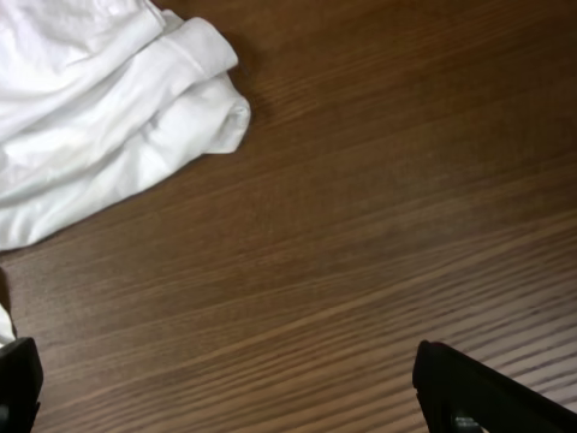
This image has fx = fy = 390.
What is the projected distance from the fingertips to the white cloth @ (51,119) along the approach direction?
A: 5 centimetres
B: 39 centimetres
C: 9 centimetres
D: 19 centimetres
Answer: D: 19 centimetres
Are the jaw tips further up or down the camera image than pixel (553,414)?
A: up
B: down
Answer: A: up
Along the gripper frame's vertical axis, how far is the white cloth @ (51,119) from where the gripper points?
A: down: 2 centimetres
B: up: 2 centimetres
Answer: B: up: 2 centimetres
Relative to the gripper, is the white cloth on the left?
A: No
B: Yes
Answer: B: Yes
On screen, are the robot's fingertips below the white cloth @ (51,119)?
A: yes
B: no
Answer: A: yes
